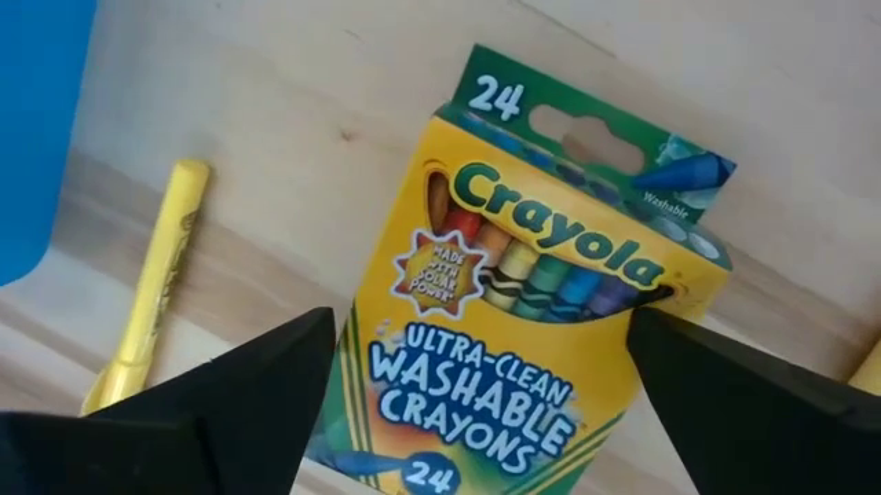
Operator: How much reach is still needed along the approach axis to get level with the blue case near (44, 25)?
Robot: roughly 25 mm
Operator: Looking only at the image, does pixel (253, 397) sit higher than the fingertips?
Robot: no
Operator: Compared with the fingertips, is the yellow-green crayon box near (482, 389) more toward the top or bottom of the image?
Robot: bottom
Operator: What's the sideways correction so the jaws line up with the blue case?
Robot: left 108 mm
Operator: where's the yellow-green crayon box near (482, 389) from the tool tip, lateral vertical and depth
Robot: left 1 mm, down 14 mm and back 6 mm
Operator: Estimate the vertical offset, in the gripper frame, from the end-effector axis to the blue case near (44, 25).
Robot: up 69 mm
